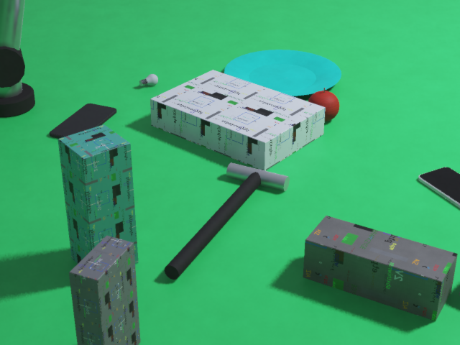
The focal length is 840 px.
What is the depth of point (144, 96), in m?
1.79
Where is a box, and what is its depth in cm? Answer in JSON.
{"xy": [238, 118], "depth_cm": 156.9}
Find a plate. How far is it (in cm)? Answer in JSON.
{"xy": [286, 71], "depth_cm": 190.3}
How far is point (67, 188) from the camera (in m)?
1.21
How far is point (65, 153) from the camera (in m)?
1.18
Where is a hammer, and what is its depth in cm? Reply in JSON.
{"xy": [225, 213], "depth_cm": 135.6}
